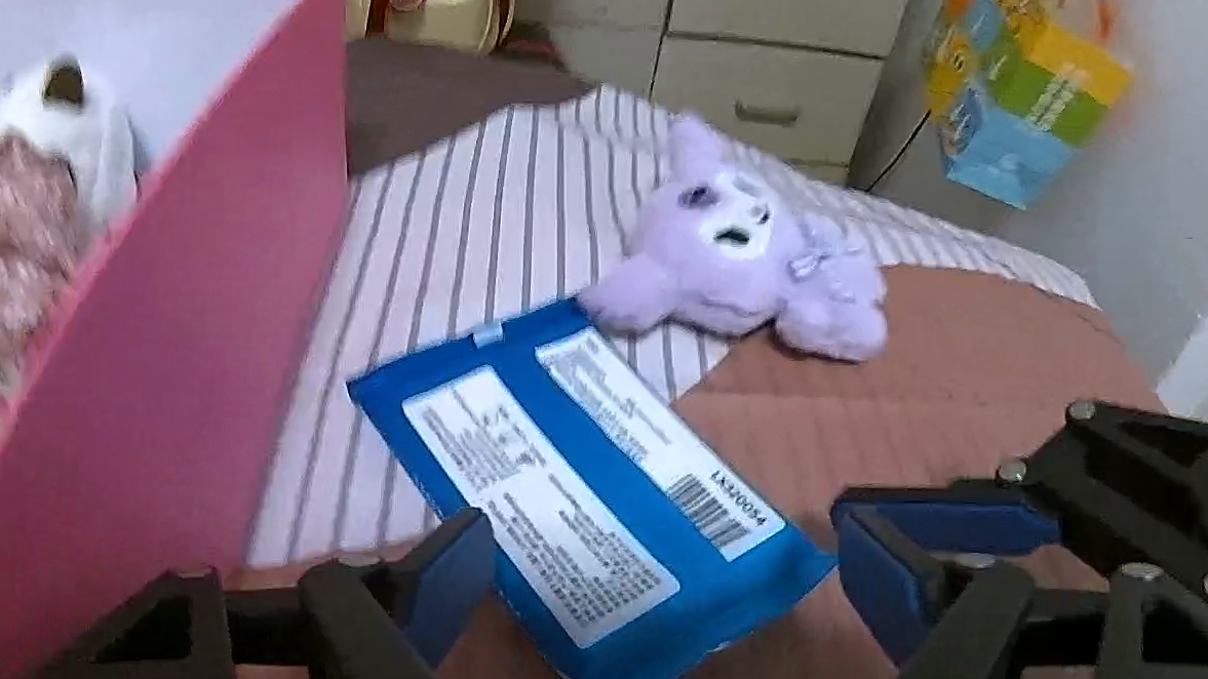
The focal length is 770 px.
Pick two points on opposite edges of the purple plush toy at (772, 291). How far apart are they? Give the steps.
Real size ≈ 10.2 cm
Edge pixels: (639, 217), (879, 352)
Apparent size = √((879 - 639)² + (352 - 217)²) = 275 px
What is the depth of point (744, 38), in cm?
97.4
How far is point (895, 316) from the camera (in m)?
0.31
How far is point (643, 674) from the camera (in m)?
0.16
